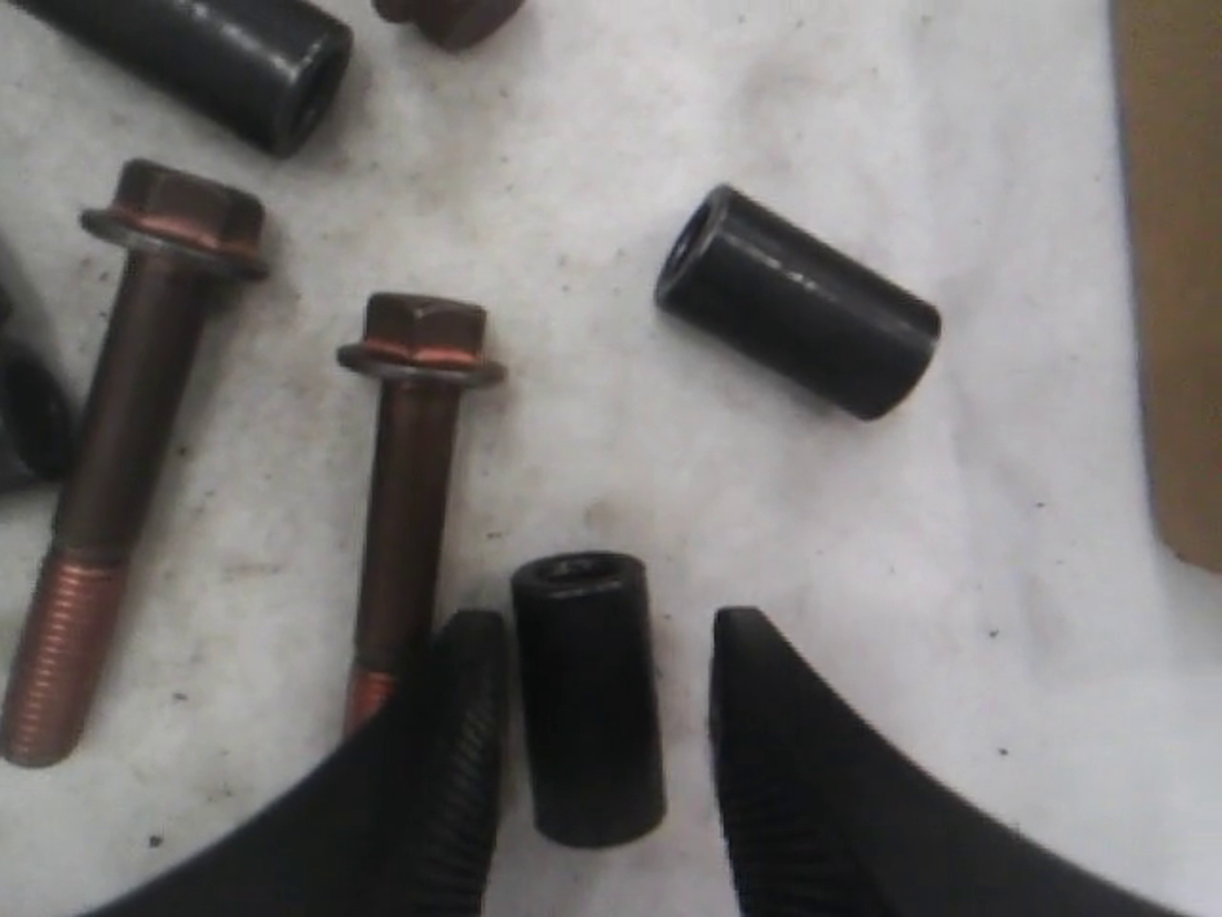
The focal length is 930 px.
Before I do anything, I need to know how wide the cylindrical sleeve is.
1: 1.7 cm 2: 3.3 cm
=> 1
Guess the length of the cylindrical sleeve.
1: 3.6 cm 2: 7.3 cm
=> 1
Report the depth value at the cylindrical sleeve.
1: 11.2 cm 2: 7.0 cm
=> 1
